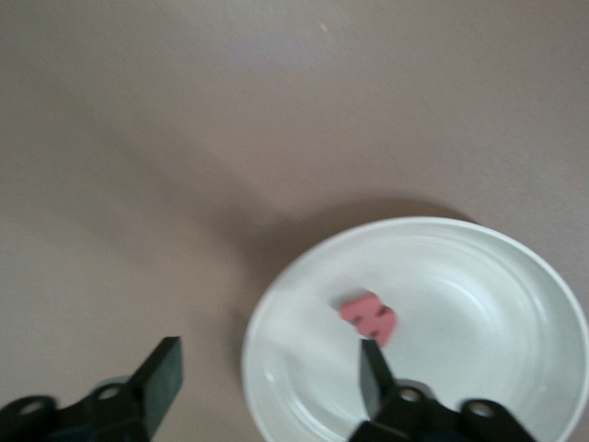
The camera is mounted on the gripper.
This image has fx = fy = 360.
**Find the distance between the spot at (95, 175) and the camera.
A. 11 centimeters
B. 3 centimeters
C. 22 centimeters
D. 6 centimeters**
C

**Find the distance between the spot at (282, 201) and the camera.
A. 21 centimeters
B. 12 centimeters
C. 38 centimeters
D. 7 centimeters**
A

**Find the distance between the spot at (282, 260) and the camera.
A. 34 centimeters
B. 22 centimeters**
B

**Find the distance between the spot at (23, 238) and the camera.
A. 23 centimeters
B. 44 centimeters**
A

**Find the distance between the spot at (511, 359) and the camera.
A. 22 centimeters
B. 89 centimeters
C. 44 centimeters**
A

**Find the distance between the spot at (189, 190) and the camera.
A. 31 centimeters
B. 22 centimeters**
B

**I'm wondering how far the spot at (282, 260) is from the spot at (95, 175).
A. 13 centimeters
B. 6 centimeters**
A

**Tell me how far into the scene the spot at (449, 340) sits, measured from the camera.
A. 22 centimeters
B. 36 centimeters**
A

